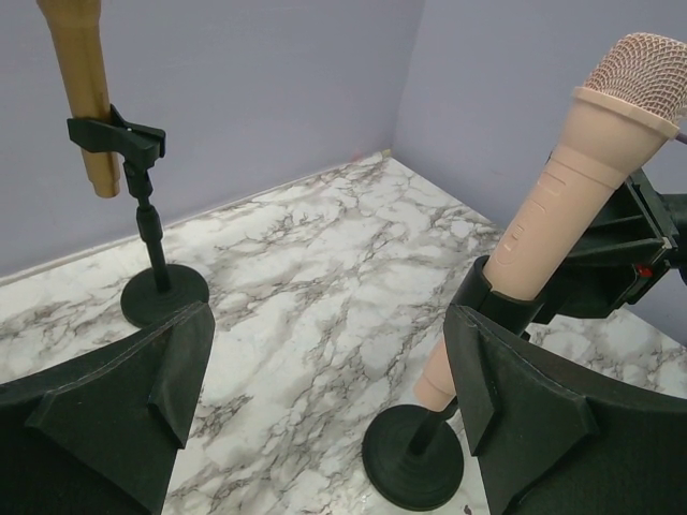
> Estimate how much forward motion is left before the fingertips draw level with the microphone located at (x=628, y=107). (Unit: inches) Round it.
3
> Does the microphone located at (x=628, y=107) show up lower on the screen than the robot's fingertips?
no
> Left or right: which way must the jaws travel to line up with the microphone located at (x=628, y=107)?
right
